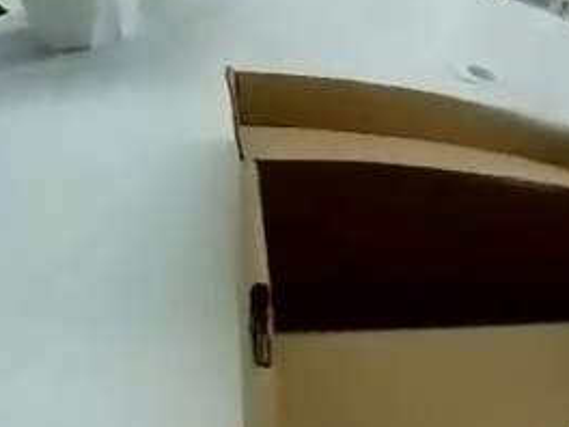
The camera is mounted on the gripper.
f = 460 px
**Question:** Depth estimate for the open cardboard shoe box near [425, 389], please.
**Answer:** 20.1 cm

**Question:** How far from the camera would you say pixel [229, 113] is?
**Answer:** 37.8 cm

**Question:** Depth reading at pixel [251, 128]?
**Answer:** 30.8 cm

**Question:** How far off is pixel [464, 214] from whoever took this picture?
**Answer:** 20.5 cm

